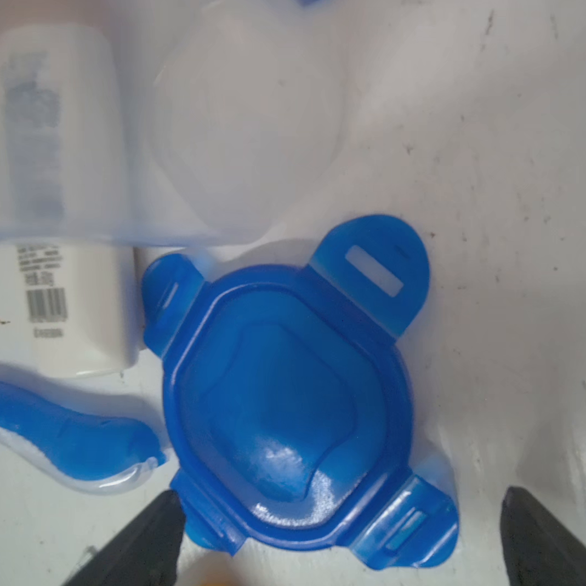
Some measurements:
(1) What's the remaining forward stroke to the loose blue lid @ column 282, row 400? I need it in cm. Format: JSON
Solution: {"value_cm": 2.4}
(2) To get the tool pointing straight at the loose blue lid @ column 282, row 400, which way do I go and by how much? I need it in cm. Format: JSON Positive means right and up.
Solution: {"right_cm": -1.3, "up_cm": 1.2}
